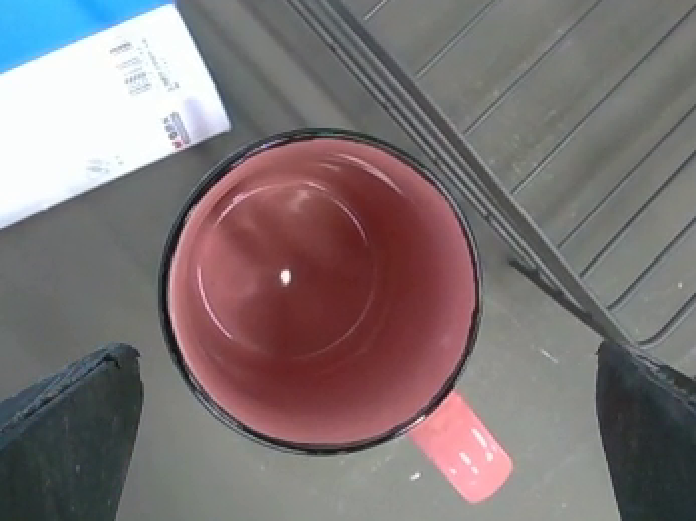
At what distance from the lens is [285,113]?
319 mm

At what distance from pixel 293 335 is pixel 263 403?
0.250ft

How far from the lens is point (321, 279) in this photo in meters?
0.318

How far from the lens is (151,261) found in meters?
0.313

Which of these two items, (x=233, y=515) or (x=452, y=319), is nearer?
(x=452, y=319)

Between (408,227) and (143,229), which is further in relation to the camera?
(143,229)

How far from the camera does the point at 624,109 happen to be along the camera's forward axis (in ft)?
1.129

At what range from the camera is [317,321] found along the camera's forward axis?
1.046 feet

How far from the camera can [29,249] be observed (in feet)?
1.001

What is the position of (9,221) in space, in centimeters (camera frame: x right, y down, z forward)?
(-12.9, -1.5, 29.9)

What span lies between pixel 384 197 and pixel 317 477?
0.136m

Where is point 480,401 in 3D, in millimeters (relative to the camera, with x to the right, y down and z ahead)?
(58, 61, 339)

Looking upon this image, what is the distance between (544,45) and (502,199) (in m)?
0.134

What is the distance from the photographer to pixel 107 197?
309 millimetres

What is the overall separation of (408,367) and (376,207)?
0.063 m

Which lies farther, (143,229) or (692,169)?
(692,169)

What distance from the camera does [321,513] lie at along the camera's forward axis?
12.99 inches

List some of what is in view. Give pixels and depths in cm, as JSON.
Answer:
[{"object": "upright red tumbler", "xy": [319, 291], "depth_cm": 31.8}]
